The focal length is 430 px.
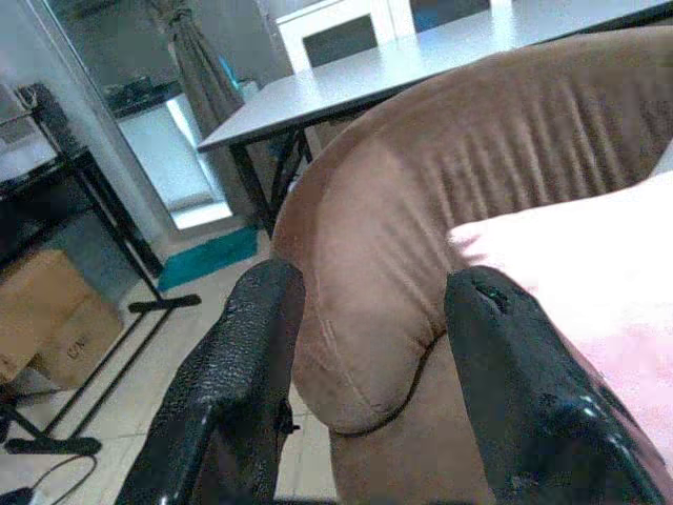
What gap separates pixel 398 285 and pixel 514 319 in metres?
0.563

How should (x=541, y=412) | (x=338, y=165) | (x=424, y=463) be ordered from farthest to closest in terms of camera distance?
1. (x=338, y=165)
2. (x=424, y=463)
3. (x=541, y=412)

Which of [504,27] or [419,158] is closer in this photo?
[419,158]

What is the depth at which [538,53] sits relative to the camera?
2.254ft

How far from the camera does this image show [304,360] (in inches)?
21.43

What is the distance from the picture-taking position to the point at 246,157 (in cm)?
96.5

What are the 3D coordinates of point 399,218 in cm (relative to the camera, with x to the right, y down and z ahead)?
(8.8, -5.1, 64.7)

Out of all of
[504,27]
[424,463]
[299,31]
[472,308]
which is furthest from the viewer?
[299,31]

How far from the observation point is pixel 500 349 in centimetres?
7.0

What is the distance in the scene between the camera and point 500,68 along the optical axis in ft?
2.250

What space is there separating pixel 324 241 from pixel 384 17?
1.018m

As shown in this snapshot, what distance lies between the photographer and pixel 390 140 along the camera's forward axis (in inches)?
26.59

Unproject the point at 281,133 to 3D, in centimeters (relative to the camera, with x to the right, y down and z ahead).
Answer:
(-12.3, -24.7, 88.4)

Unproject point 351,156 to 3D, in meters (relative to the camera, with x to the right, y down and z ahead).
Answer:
(0.017, -0.149, 0.662)

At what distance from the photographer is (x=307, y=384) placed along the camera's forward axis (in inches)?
21.80

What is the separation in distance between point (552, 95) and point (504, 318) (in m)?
0.701

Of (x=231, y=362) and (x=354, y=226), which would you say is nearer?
(x=231, y=362)

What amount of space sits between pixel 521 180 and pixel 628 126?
16.5 cm

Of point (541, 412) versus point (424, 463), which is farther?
point (424, 463)

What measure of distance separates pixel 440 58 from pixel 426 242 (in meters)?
0.451

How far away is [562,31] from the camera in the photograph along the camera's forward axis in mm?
786

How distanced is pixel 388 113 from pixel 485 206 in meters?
0.219

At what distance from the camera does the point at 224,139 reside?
894 mm
